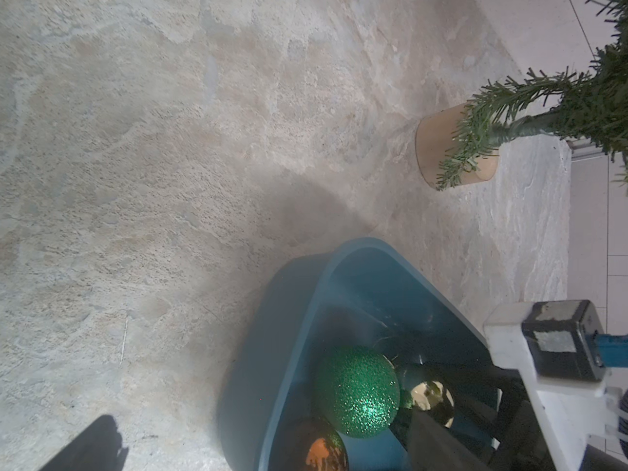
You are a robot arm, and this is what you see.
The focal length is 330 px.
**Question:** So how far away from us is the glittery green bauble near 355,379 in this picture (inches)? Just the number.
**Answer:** 8.3

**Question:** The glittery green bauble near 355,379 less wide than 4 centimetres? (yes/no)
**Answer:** no

